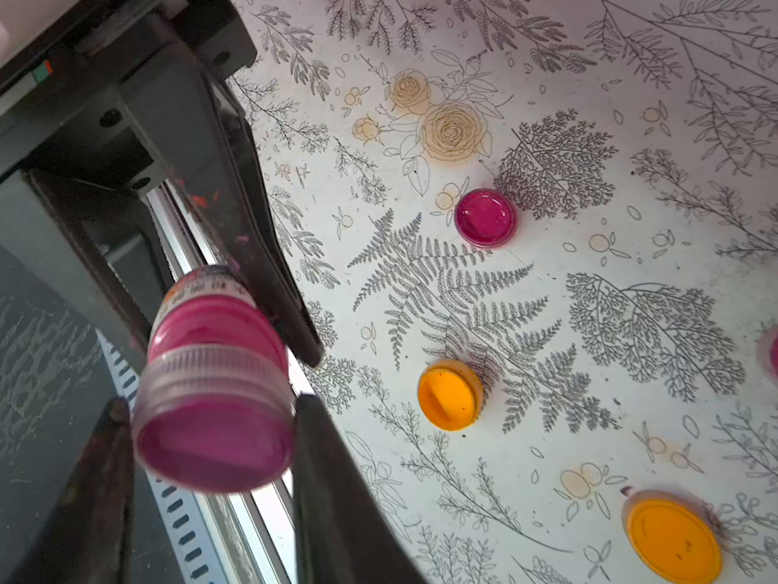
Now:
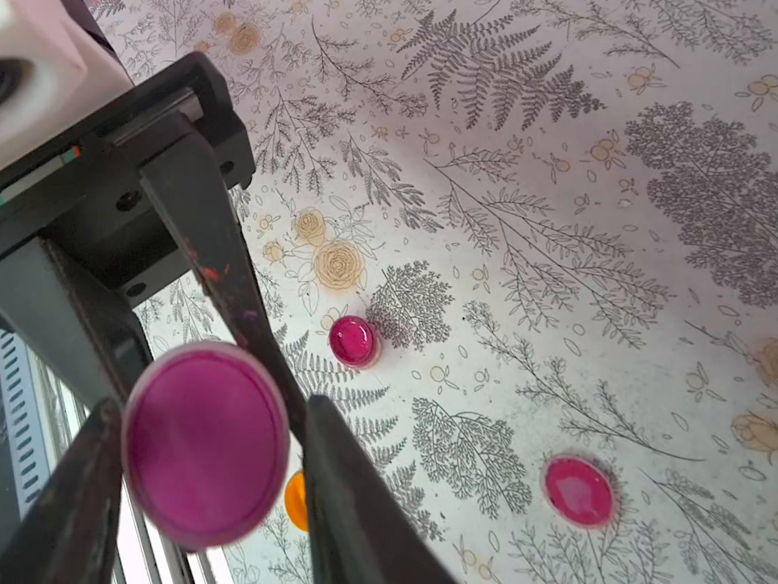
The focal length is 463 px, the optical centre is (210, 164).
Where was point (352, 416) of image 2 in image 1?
[487, 303]
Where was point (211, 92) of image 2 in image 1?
moved
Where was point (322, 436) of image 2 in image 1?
on the gripper
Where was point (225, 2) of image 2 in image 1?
out of view
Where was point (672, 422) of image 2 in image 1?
out of view
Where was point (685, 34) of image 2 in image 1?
out of view
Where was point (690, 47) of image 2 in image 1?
out of view
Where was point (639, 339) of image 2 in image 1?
out of view
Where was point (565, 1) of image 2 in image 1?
out of view
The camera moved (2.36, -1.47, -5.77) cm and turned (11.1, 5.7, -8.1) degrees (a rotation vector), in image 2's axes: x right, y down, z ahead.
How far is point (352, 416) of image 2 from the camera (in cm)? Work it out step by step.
Match in image 1: (487, 303)
Lens distortion: small, but non-square pixels can throw off triangulation
Depth: about 33.7 cm
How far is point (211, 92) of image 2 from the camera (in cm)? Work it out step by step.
Match in image 1: it moved, so can't triangulate
Depth: about 14.7 cm
